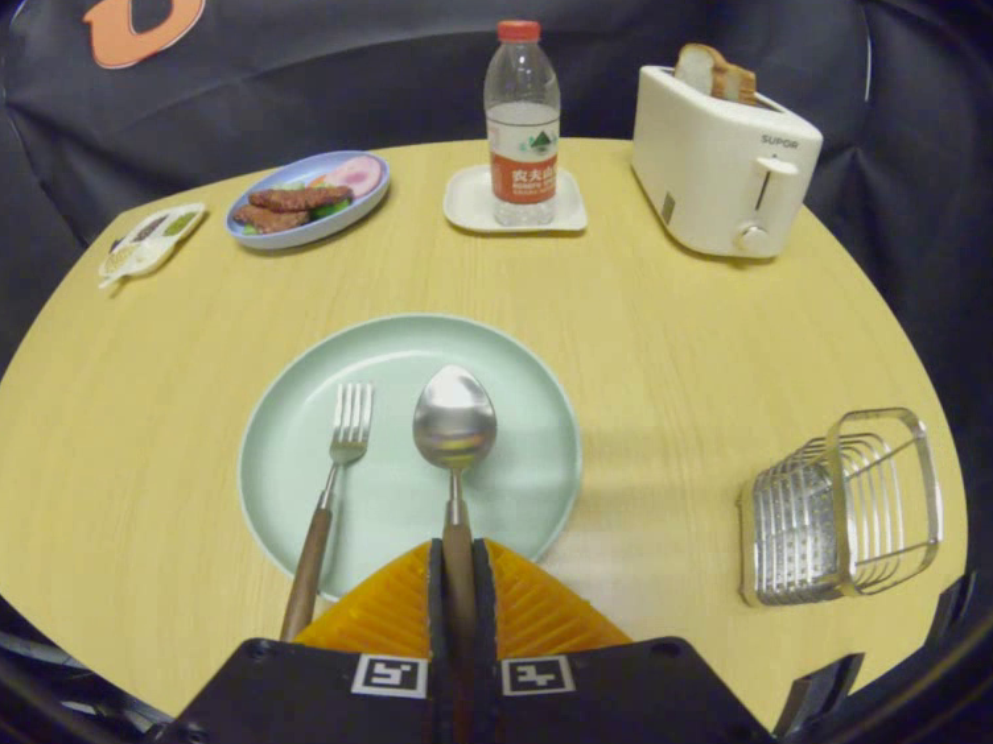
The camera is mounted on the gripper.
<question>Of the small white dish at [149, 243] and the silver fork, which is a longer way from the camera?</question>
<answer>The small white dish.</answer>
